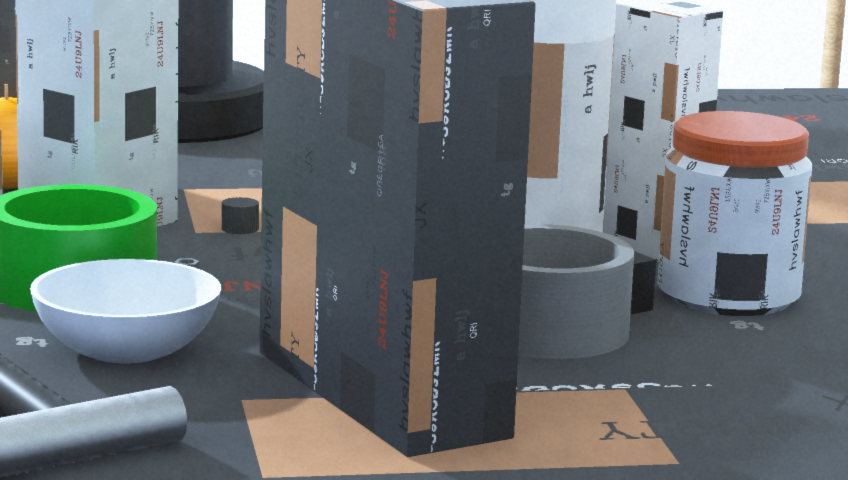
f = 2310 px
Can you tell how far the cap at 240,215 is from the camera? Report lengths in meters. Roughly is fine.
1.4 meters
which of the spot at 346,107 and the spot at 23,222 does the camera see from farther away
the spot at 23,222
Work out how far the bowl at 125,297 is from the cap at 240,215. Report lengths in meters. Roughly is fine.
0.2 meters
The spot at 547,355 or the spot at 192,145, farther from camera?
the spot at 192,145
the bowl at 125,297 further than 0.9 meters from cam
yes
Tell me the distance from the viewpoint to the spot at 538,130. Report lengths in meters. Roughly is fine.
1.3 meters
Work out how far the spot at 552,90 is from the spot at 23,222. Report lengths in meters. Roughly is fine.
0.3 meters
Please report the distance between the lens and the spot at 552,90. Report lengths in meters. Roughly is fine.
1.3 meters
